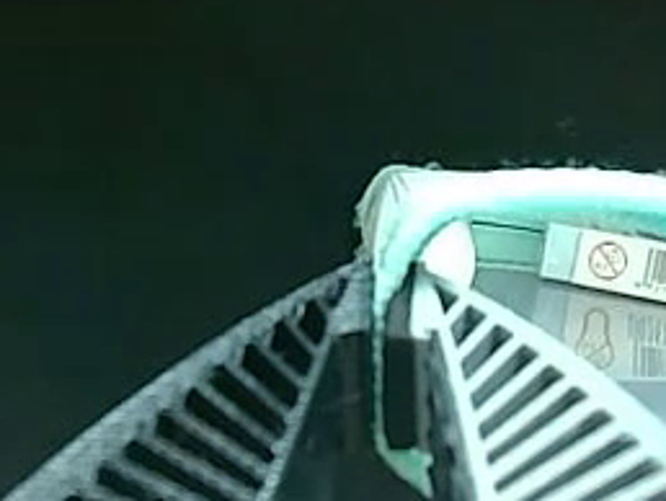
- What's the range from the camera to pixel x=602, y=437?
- 10.5 cm
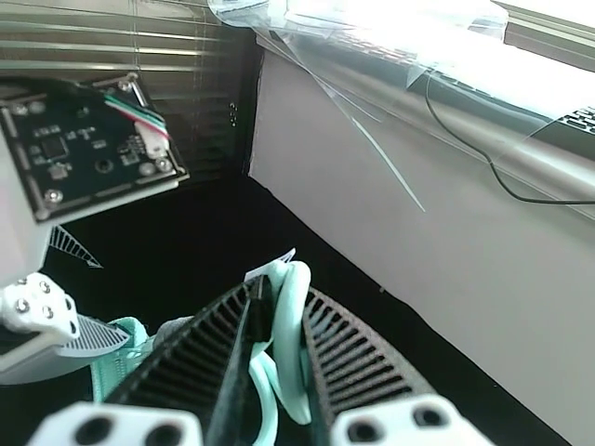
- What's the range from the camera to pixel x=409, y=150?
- 49.0 cm
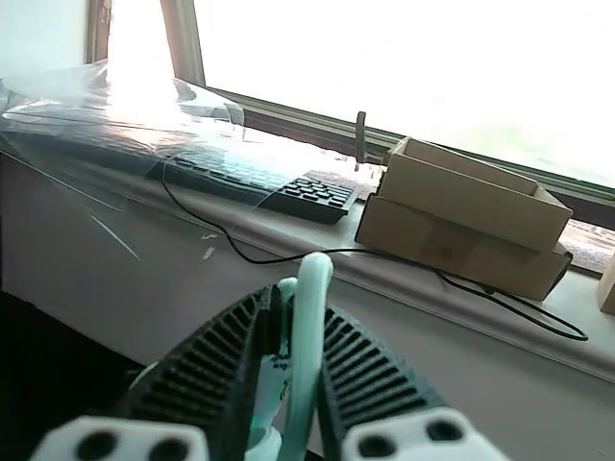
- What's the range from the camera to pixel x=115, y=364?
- 58.8 cm
